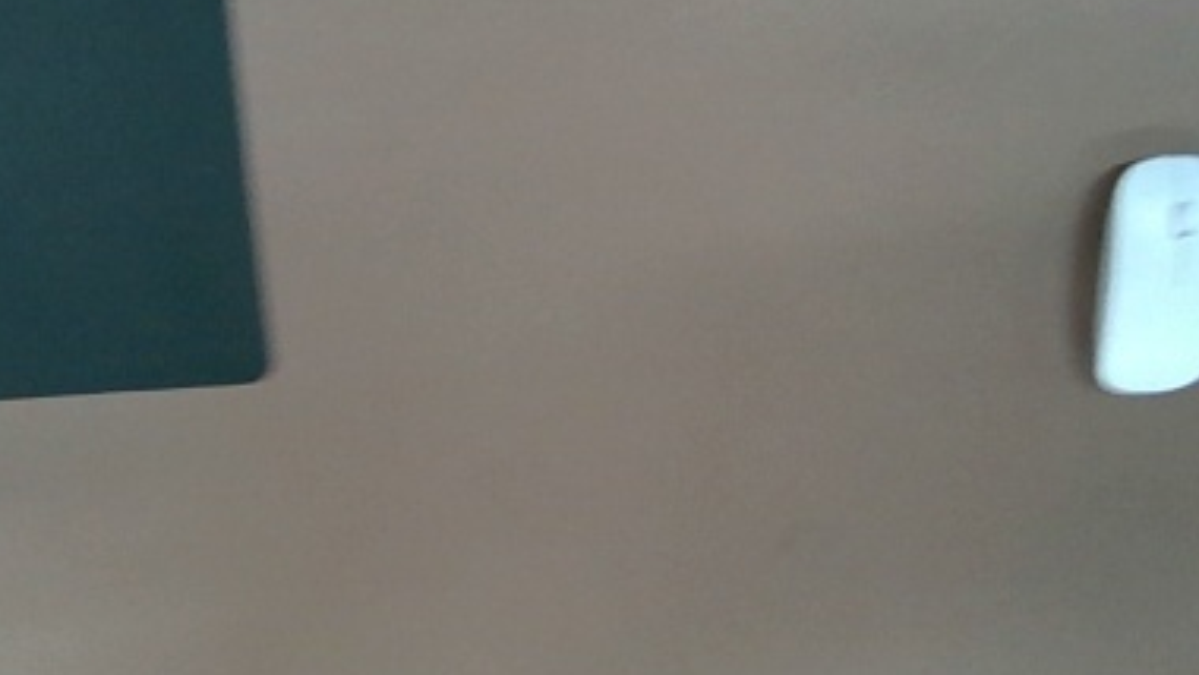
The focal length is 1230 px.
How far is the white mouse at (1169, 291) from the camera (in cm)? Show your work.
Physical size ≈ 10.9 cm
Endpoints: (1161, 393), (1181, 157)
Size in the image = √((1181 - 1161)² + (393 - 157)²) = 237 px
Distance = focal length × physical size / size in the image = 1230 × 10.9 / 237 = 56.6 cm
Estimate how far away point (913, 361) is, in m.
0.584
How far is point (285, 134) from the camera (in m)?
0.546
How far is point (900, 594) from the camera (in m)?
0.617
